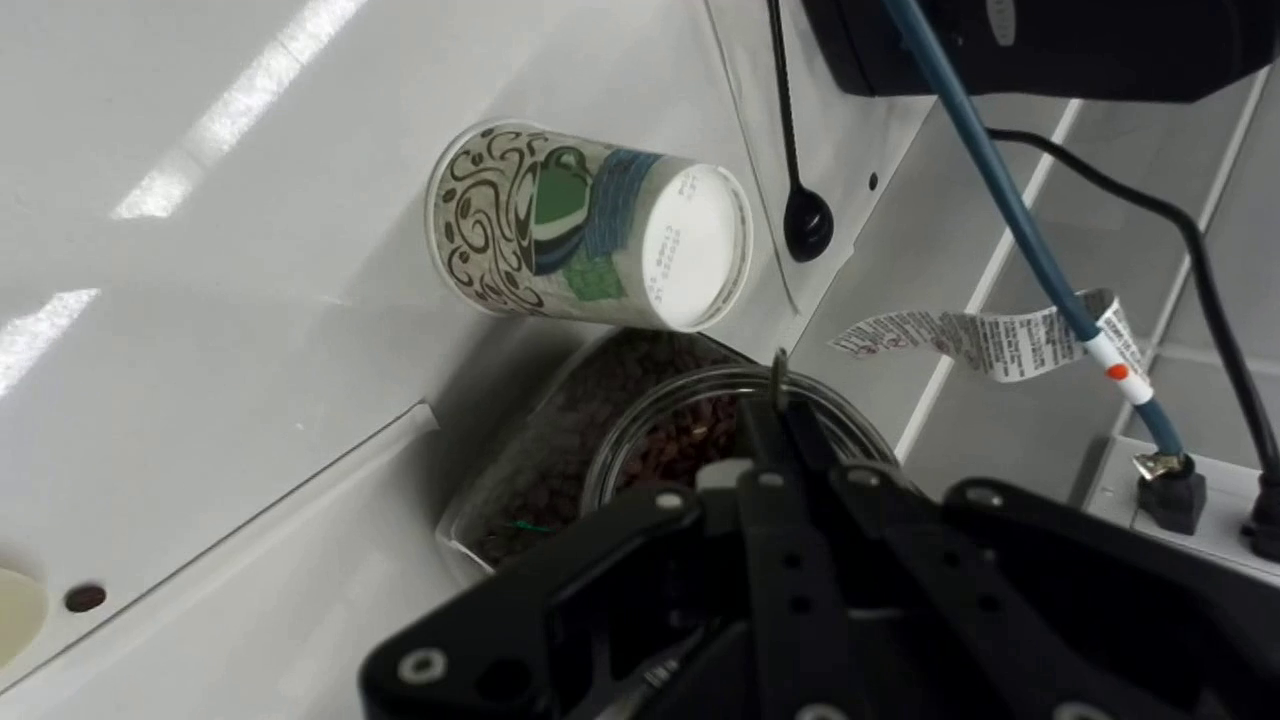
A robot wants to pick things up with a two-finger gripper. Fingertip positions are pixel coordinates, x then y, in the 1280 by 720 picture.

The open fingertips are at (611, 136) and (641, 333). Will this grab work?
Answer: Yes

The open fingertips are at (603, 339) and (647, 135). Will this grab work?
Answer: Yes

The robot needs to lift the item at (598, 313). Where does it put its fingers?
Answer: [[607, 346], [643, 123]]

